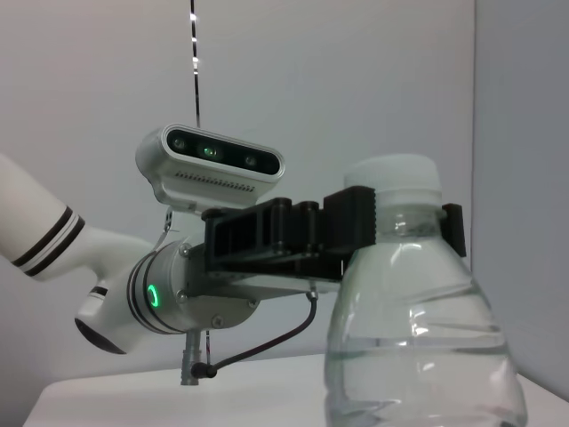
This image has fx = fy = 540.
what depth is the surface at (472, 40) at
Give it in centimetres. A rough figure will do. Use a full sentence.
From the viewpoint of this photo, the surface at (472, 40) is 77 centimetres away.
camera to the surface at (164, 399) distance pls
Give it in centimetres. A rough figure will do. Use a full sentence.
From the lens, the surface at (164, 399) is about 65 centimetres away.
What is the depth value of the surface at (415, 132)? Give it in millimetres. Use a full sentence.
The range from the camera to the surface at (415, 132) is 778 millimetres.
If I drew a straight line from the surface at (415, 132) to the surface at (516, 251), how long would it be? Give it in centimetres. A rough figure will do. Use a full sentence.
The direct distance between the surface at (415, 132) and the surface at (516, 251) works out to 21 centimetres.
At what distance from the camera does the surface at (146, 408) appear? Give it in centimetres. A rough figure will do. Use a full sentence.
Along the camera's viewing axis, the surface at (146, 408) is 62 centimetres out.
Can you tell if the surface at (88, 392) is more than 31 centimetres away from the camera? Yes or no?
Yes.
